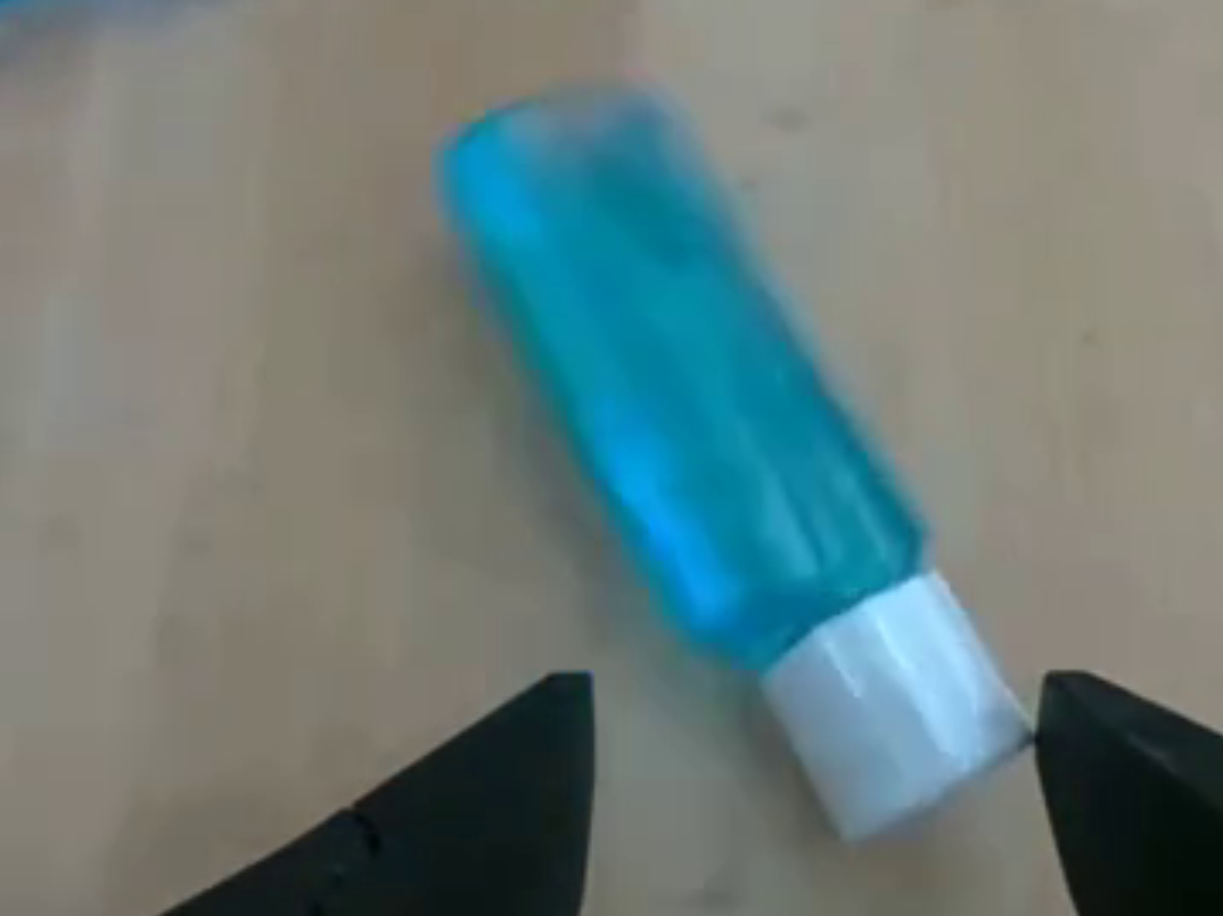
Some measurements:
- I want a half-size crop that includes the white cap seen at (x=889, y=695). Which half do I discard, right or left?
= left
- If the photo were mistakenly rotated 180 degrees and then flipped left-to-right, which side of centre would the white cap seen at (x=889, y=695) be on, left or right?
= right
